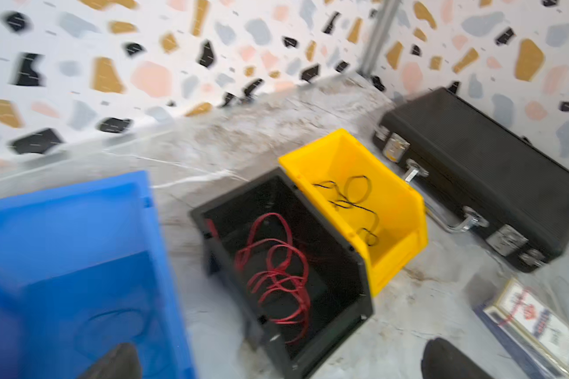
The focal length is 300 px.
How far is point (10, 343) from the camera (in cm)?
24.2
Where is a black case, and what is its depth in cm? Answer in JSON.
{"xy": [492, 174], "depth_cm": 43.5}
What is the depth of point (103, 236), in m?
0.299
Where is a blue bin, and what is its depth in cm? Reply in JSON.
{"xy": [45, 280], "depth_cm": 29.7}
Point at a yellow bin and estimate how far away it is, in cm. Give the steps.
Location: (386, 234)
Edge pixels: (321, 138), (407, 261)
Size in pixels = √((407 - 321)² + (261 - 138)²) = 150 px
True size ≈ 18.3 cm
Distance from the camera = focal length · true size / size in pixels = 300 · 18.3 / 150 = 36.6 cm
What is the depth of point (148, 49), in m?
0.413
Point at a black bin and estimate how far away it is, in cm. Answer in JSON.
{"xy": [224, 218], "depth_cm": 32.9}
